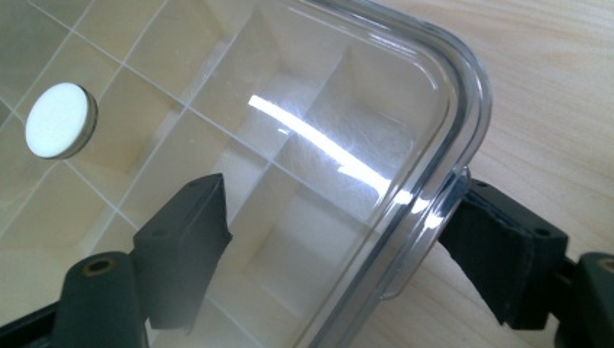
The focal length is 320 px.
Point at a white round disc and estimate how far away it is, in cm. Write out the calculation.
Position in the image: (60, 121)
Opposite edges: (35, 154), (86, 90)
Apparent size = √((86 - 35)² + (154 - 90)²) = 82 px
True size ≈ 3.5 cm
Depth = focal length × true size / apparent size = 320 × 3.5 / 82 = 13.7 cm
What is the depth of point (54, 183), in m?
0.182
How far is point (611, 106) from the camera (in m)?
0.153
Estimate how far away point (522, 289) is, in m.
0.068
